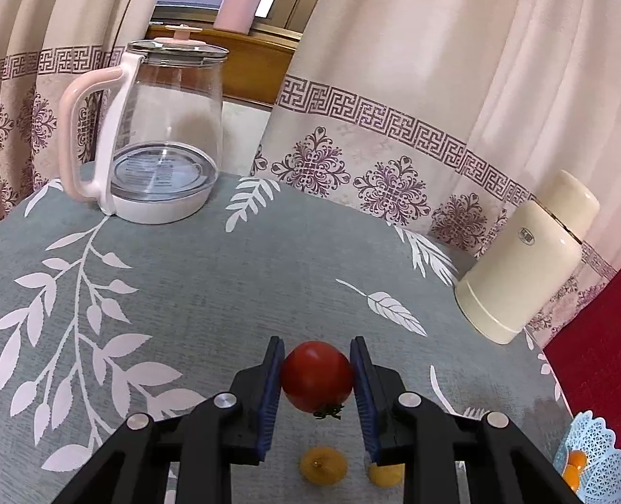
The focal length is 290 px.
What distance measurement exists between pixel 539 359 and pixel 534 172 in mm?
395

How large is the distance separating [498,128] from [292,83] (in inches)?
15.31

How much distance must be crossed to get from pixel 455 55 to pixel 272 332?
0.488m

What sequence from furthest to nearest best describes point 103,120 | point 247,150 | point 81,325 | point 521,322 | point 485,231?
point 485,231 > point 247,150 > point 521,322 > point 103,120 > point 81,325

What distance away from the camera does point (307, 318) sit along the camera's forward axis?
0.253 metres

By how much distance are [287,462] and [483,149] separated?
1.906 feet

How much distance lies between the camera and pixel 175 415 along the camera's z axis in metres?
0.148

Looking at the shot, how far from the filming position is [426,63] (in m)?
0.373

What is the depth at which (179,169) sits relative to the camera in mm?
302

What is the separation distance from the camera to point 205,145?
11.93 inches

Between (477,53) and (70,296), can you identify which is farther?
(477,53)

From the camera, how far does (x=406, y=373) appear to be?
0.777 feet

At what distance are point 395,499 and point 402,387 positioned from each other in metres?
0.139

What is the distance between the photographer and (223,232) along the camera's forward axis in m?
0.309

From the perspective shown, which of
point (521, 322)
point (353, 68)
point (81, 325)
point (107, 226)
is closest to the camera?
point (81, 325)

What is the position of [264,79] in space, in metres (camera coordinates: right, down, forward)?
(-0.075, -0.285, 0.419)

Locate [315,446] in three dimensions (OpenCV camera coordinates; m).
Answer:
(0.003, 0.129, 0.163)

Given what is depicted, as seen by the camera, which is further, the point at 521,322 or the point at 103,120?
the point at 521,322

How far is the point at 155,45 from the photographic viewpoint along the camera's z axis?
0.185 meters

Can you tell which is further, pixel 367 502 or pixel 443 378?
pixel 443 378

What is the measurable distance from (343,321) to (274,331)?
2.73 inches

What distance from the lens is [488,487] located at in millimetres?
42

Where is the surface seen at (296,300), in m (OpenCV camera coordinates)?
(-0.013, 0.044, 0.267)
